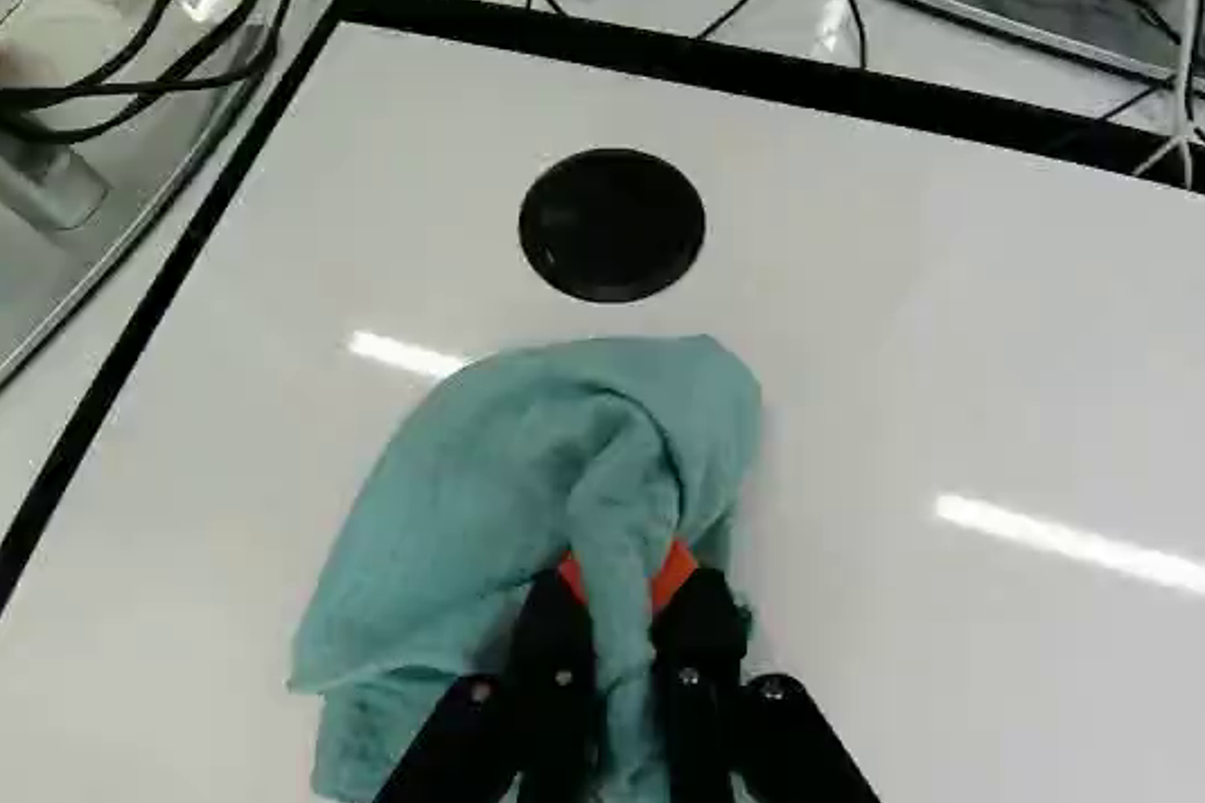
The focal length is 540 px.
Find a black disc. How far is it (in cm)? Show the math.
Pixel: (614, 226)
Edges: (517, 226), (705, 226)
Span in the image = 705 - 517 = 188 px
Physical span: about 9.0 cm
Depth = focal length * physical span / span in the image = 540 * 9.0 / 188 = 25.9 cm
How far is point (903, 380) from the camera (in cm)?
23.5
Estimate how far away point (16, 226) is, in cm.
31.4
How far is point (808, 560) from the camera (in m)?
0.213
